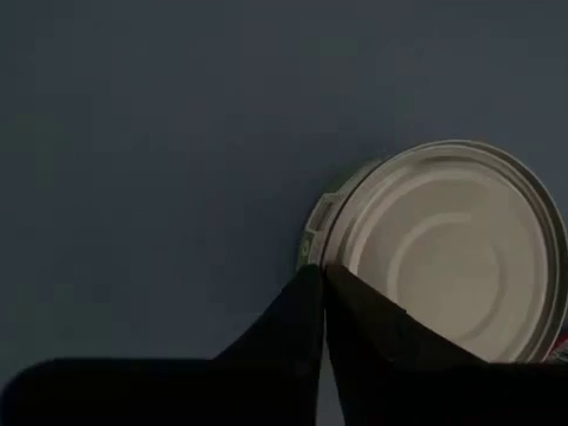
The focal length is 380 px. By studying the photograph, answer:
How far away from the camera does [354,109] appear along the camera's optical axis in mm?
126

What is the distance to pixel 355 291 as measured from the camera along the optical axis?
0.278 feet

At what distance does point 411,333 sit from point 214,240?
0.07m

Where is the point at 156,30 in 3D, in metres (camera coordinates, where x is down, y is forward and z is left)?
(-0.052, 0.110, 0.036)

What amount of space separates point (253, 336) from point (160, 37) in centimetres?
9.0

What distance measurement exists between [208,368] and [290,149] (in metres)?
0.09

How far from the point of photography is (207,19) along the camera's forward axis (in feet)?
0.37

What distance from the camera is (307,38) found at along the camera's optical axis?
0.12 m

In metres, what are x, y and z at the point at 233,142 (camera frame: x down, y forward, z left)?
(-0.021, 0.117, 0.015)

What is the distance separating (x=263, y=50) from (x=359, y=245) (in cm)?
6.6

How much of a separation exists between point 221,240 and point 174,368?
8.4 cm

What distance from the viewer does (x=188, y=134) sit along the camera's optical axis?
0.374ft

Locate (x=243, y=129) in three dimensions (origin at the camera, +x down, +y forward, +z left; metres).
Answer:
(-0.025, 0.117, 0.012)

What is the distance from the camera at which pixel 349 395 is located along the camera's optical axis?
0.257 feet

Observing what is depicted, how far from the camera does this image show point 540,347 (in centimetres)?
12.5

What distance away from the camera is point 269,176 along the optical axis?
120 millimetres

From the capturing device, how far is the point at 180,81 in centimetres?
11.2
